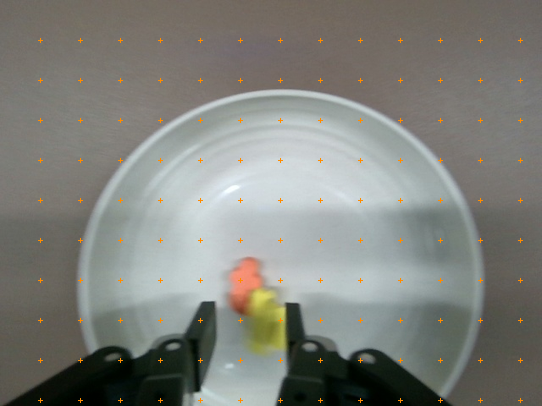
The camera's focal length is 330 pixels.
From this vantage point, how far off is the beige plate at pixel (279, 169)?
17.6 cm
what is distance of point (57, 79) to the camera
17.7 cm
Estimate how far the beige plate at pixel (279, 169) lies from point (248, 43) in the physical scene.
7.1 cm
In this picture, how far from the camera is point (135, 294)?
17.5 cm
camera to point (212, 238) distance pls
17.9 cm
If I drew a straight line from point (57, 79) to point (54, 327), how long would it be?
14.0 cm
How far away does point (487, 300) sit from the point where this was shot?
18.9 cm
